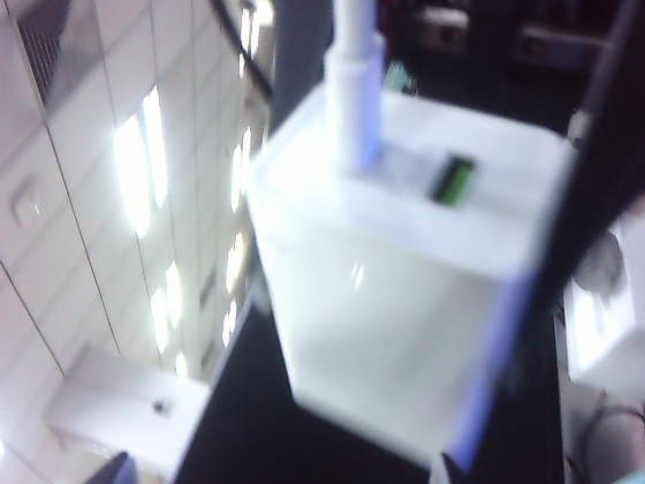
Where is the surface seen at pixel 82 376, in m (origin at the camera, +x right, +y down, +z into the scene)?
(-1.405, 0.787, 3.096)

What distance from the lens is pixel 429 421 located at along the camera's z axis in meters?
0.103

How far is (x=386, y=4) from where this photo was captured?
0.127 metres

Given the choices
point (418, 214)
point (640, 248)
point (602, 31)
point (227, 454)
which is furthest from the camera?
point (640, 248)

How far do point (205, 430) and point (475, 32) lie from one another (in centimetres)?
36.5

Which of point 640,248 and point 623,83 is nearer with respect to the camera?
point 623,83

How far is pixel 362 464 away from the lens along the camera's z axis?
1.337ft

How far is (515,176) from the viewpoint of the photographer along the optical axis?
0.076 meters

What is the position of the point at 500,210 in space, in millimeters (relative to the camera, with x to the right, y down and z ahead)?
(25, -4, 73)

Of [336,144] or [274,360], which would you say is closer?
[336,144]

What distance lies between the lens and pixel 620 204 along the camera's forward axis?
8.4cm

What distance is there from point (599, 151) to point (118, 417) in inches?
130.58

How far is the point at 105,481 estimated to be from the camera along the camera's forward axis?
0.086 m

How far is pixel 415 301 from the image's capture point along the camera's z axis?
0.076 m

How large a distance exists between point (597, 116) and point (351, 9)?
0.143ft

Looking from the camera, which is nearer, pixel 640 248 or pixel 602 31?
pixel 602 31

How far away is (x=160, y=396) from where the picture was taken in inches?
122.66

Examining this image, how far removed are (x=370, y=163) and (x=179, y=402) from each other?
3.306 m

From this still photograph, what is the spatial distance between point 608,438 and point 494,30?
2.206ft

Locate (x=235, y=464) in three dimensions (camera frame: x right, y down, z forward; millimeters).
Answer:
(-65, 167, 393)

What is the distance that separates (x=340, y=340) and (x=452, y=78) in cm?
7.7

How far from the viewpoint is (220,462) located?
15.41 inches

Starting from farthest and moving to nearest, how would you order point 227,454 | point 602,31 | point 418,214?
point 227,454, point 602,31, point 418,214
